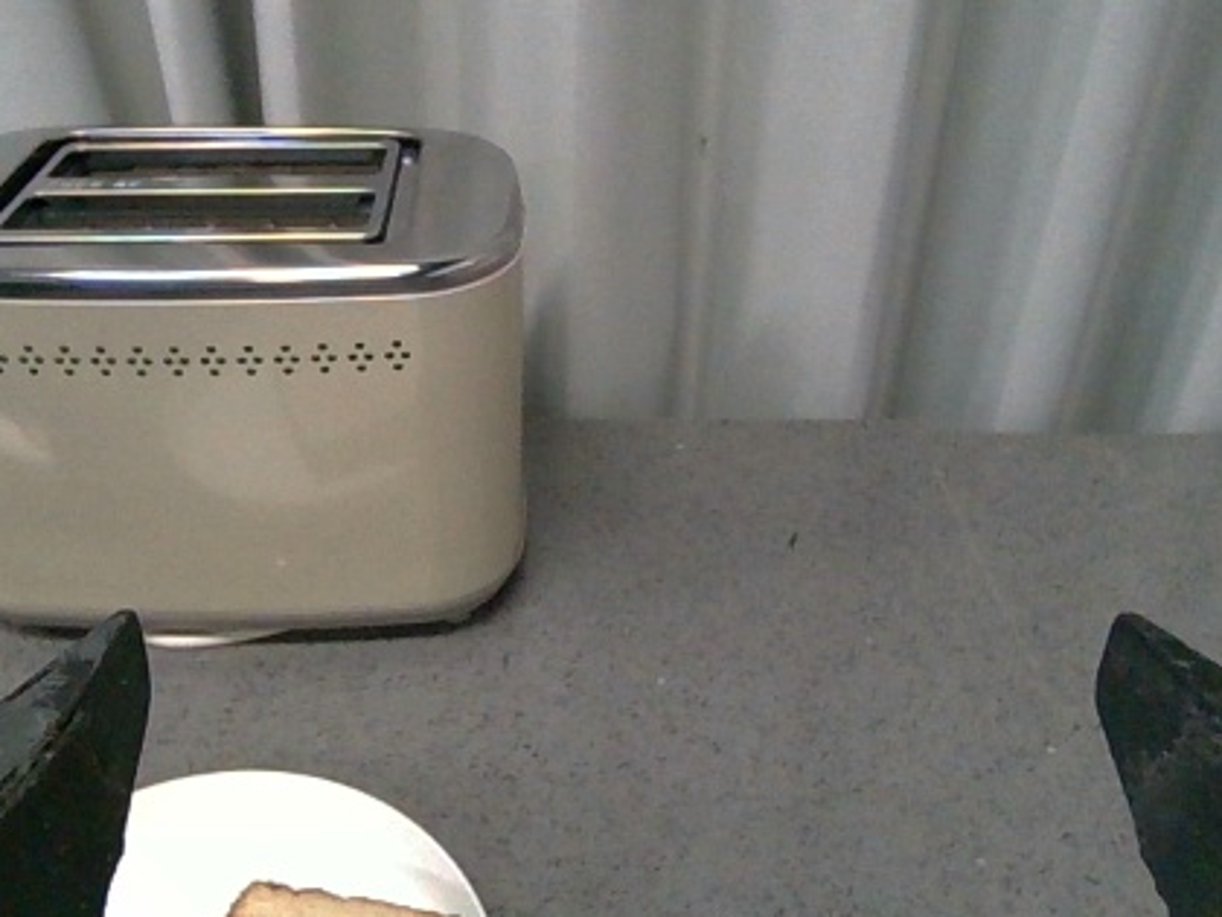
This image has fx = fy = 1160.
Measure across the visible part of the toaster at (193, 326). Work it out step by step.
Physical size ≈ 22.0 cm
Edges: (193, 129), (193, 633)
Size in the image = 633 − 129 = 504 px
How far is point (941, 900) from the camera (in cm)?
39.2
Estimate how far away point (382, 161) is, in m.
0.50
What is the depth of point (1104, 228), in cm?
59.7
